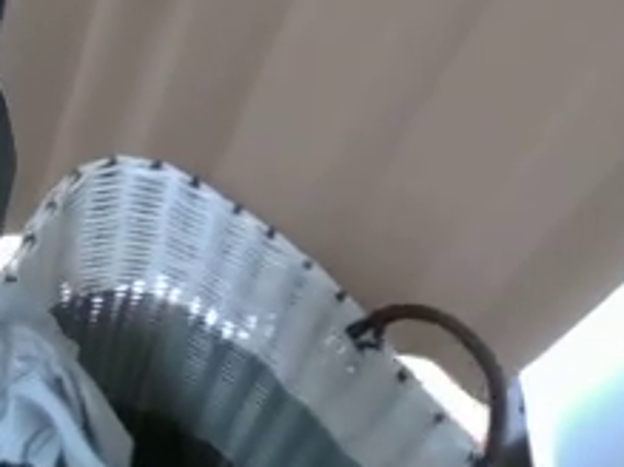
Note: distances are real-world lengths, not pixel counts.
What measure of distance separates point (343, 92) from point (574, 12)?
246 millimetres

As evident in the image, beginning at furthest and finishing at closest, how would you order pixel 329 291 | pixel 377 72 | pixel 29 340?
pixel 377 72 > pixel 329 291 > pixel 29 340

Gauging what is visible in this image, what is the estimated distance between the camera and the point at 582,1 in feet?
2.946

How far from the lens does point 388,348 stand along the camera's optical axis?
704 mm

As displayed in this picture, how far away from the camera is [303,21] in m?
0.901

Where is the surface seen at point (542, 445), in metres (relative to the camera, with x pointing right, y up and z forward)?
(0.268, -0.245, 1.101)

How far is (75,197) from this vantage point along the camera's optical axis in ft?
2.379

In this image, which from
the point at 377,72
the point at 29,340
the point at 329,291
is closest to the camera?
the point at 29,340

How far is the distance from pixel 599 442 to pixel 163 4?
2.118 feet

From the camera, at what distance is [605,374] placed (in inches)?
40.82

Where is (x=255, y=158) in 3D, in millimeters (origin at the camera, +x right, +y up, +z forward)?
(-64, 85, 1049)

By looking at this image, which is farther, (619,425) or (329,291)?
(619,425)

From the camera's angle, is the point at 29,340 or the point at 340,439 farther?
the point at 340,439

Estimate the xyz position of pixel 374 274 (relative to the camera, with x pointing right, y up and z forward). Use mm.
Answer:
(82, -54, 1221)

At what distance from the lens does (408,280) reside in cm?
122.6

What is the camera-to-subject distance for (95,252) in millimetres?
757

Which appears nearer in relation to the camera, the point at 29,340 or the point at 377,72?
the point at 29,340

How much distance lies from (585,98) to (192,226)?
0.480 meters

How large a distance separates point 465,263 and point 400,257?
105 millimetres

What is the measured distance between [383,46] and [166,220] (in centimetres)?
32.0

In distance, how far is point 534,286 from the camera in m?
1.100

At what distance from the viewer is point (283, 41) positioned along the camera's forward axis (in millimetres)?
920

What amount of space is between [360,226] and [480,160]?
6.66 inches
